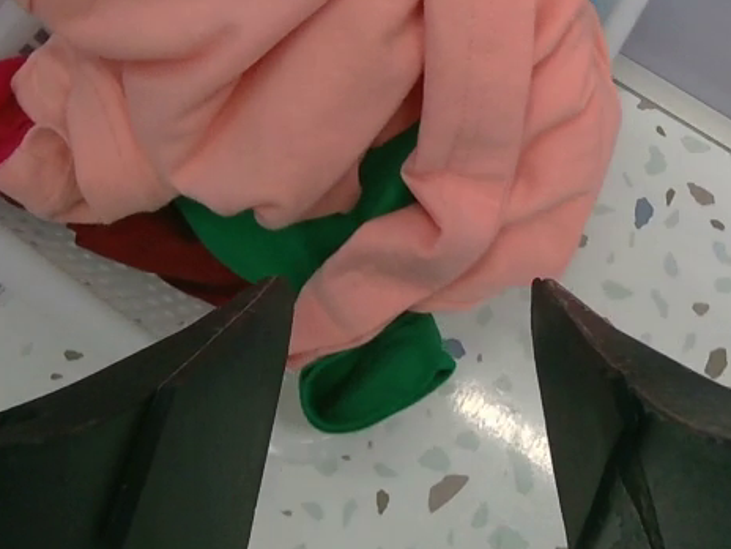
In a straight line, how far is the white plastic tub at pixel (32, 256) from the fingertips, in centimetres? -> roughly 21.6 centimetres
